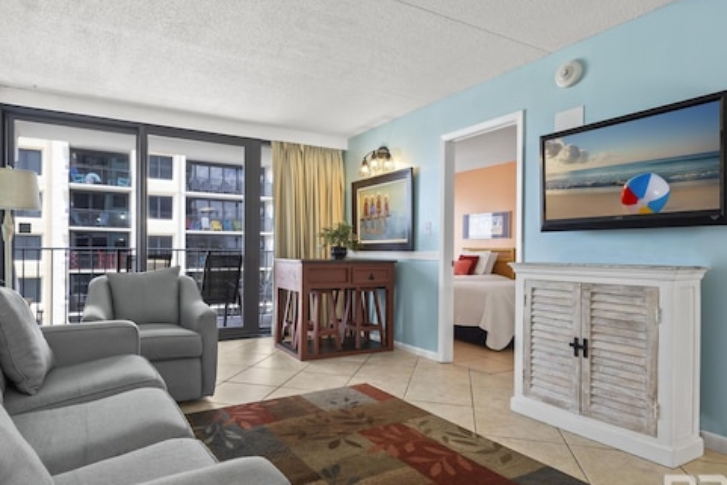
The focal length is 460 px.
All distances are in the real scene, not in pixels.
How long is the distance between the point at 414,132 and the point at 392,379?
2.34 m

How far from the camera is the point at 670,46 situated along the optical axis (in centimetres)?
265

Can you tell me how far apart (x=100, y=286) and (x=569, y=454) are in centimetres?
309

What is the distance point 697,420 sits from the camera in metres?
2.38

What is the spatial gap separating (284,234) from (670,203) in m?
3.56

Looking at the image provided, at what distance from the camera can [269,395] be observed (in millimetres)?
3068

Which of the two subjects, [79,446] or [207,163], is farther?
[207,163]

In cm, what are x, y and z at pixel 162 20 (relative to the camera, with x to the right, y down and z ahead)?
(-118, -130, 265)

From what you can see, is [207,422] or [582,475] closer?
[582,475]

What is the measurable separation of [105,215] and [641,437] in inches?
269

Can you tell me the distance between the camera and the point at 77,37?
111 inches

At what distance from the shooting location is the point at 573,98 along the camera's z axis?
3.10 m

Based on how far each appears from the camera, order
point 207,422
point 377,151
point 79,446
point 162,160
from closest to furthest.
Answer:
point 79,446
point 207,422
point 377,151
point 162,160

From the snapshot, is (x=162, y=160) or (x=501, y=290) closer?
(x=501, y=290)

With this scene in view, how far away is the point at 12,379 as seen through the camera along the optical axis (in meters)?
1.67

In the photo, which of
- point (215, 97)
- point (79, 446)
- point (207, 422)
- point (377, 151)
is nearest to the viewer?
point (79, 446)

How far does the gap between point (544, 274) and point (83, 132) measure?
4.82m

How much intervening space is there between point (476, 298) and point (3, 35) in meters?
4.45

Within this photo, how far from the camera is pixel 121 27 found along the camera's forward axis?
107 inches

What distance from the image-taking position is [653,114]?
2.57 m

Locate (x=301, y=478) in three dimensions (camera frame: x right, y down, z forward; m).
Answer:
(-0.27, 1.01, 1.94)

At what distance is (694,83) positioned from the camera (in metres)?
2.54

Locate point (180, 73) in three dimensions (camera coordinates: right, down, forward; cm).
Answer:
(-140, -128, 344)
